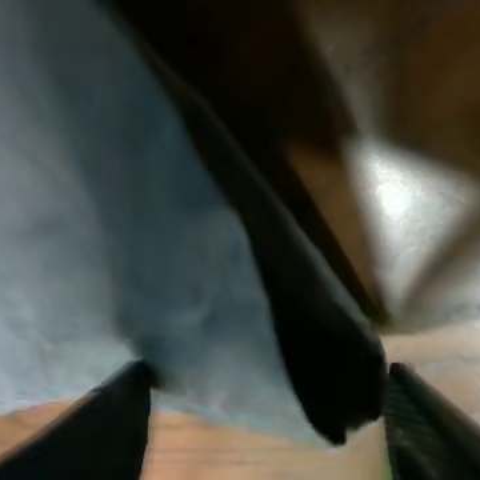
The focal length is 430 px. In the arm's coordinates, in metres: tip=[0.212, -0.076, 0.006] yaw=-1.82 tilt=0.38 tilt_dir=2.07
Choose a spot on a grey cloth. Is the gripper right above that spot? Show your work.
Grey cloth: at (48, 252)
Where the gripper would land: (274, 375)
Gap right in the image ≈ -0.064 m
Gap up in the image ≈ 0.013 m
Image right, in the arm's axes = (cos(yaw), sin(yaw)) = (cos(-1.82), sin(-1.82)) = (-0.247, -0.969)
Image up, in the arm's axes = (-sin(yaw), cos(yaw)) = (0.969, -0.247)
Move = gap right × image right + gap up × image up = -0.064 × (-0.247, -0.969) + 0.013 × (0.969, -0.247) = (0.028, 0.059) m
New position = tip + move = (0.212, -0.076) + (0.028, 0.059) = (0.240, -0.017) m
Distance to move = √(0.028² + 0.059²) = 0.065 m
Lined up (within 0.02 m)? 0.065 ≥ 0.02, so no
